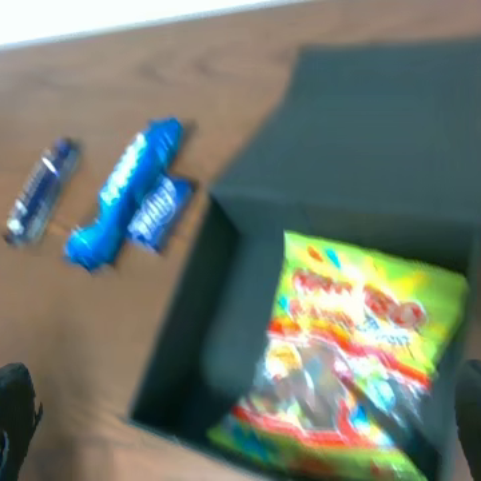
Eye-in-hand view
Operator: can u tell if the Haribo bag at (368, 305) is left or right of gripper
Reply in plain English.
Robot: Horizontally, the Haribo bag at (368, 305) is offset from the gripper to the right.
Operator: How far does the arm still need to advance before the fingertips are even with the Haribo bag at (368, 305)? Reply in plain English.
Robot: For the fingertips to be even with the Haribo bag at (368, 305), the arm must advance 0.198 m.
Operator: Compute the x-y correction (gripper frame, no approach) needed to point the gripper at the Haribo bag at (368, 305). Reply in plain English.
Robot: Aligning the claw with the Haribo bag at (368, 305) in the tool frame takes 0.094 m to the right and 0.106 m down.
